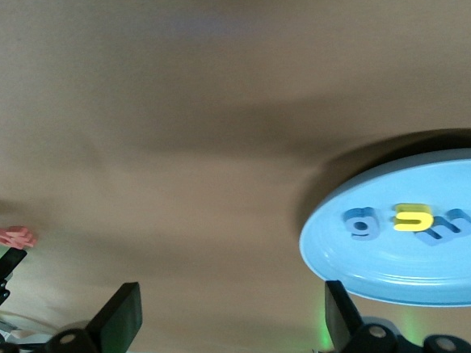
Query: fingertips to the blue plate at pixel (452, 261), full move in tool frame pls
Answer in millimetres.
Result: Right: 177 mm; down: 26 mm; forward: 91 mm.
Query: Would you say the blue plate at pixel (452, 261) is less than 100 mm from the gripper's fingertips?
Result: No.
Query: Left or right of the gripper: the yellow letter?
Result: Right.
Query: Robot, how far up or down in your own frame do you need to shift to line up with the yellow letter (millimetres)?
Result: Up: 22 mm.
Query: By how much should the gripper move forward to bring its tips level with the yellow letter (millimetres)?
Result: 53 mm.
